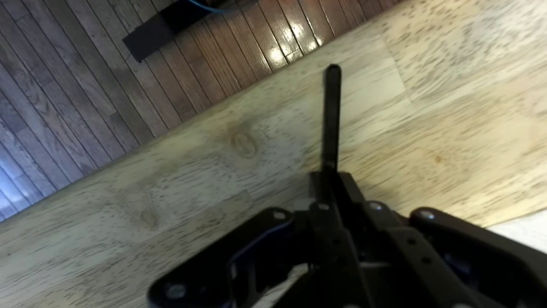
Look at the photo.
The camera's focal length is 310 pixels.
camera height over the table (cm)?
16.3 centimetres

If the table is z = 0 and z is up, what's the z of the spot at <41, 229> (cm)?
0.0 centimetres

